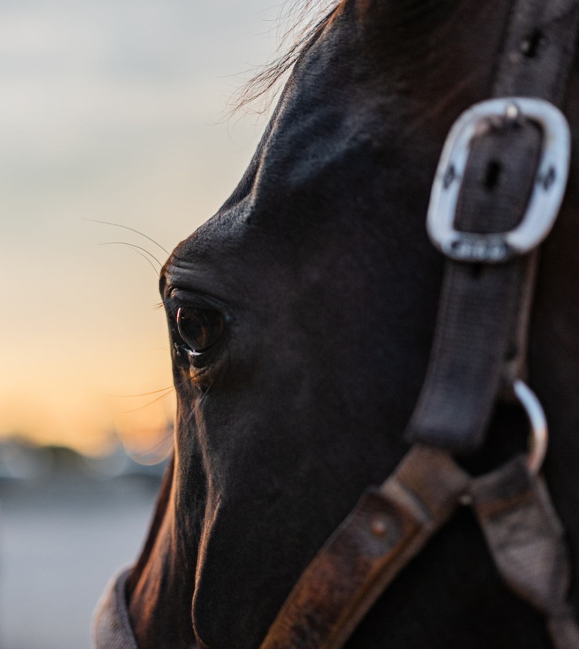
1. depth check: the point at (226, 266) beyond the metal buckle at (539, 194)? Reply YES or NO.
YES
2. how far away is the metal ring at (534, 424) from the camera in this shot
about 424 millimeters
3. Does the point at (546, 65) lie beyond 290 millimeters of the camera? Reply YES or NO.
YES
4. does the point at (489, 288) exceed 900 millimeters in distance from the camera
Reply YES or NO.
NO
5. Find the real distance, not the image one, between the point at (226, 266) and the metal ring at (534, 424).
about 147 millimeters
6. From the camera, how far is the point at (519, 531)?
about 421 millimeters
